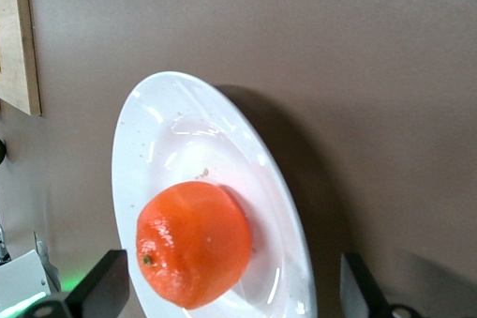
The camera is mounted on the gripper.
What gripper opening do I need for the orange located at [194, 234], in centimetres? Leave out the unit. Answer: 6.8
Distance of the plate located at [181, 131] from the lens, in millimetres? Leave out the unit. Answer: 267
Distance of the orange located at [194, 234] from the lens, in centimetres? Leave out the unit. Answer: 20.2
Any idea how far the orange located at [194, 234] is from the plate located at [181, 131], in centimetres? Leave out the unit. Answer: 8.8
